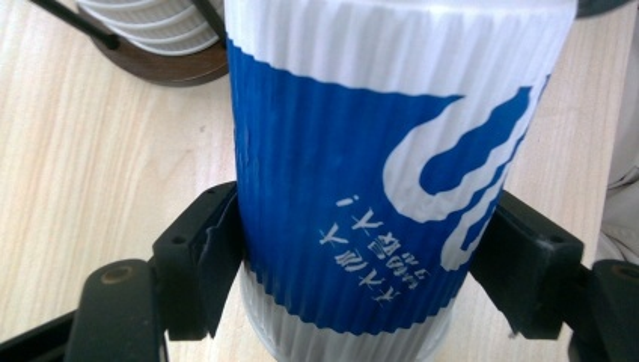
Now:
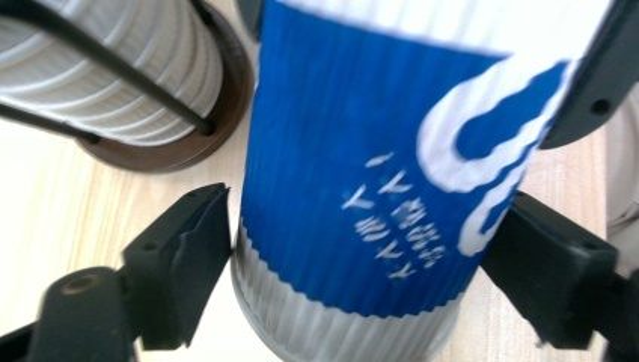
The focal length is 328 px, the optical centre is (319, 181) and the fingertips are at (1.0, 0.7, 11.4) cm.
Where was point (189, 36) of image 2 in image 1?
out of view
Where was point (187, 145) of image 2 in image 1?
[208, 58]
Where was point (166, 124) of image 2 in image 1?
[191, 30]
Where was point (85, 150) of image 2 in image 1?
[102, 54]
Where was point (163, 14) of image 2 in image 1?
out of view
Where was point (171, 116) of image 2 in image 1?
[196, 20]
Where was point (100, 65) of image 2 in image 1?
out of view
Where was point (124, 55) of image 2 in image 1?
out of view
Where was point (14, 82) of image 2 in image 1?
out of view
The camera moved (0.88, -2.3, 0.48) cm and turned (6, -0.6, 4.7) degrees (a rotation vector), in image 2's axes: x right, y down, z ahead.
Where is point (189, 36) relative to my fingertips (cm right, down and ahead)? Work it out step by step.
In image 1: out of view, so can't triangulate
Estimated depth ≈ 14.0 cm
Right of the camera = (x − centre x) × depth / focal length = (189 − 319) × 14.0 / 328 = -5.5 cm
Down from the camera = (y − centre y) × depth / focal length = (36 − 181) × 14.0 / 328 = -6.2 cm
Offset = (right, down, depth) − fingertips = (-5.5, -6.2, 14.0) − (1.0, 0.7, 11.4) = (-6.5, -6.9, 2.6) cm
Is that point where the fingertips would close? no
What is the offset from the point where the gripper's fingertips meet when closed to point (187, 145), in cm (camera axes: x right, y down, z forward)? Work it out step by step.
In image 1: (208, 58)
Lens distortion: small
With the camera's turn undone = (208, 58) rotated by (-6, 0.6, -4.7) degrees = (207, 105)
Parallax in y = 105 − 145 = -40 px
Pixels from centre = 105 − 181 = -76 px
Depth = (focal length × move down − pixels from centre × move ahead) / parallax = (328 × (-2.3) − (-76) × 0.48) / (-40) = (-754.4 − (-36.48)) / (-40) = -717.92 / (-40) = 17.9 cm
Right of the camera = (x − centre x) × depth / focal length = (187 − 319) × 17.9 / 328 = -7.2 cm
Down from the camera = (y − centre y) × depth / focal length = (145 − 181) × 17.9 / 328 = -2.0 cm
Offset = (right, down, depth) − fingertips = (-7.2, -2.0, 17.9) − (1.0, 0.7, 11.4) = (-8.2, -2.7, 6.5) cm
Is that point where the fingertips would close? no
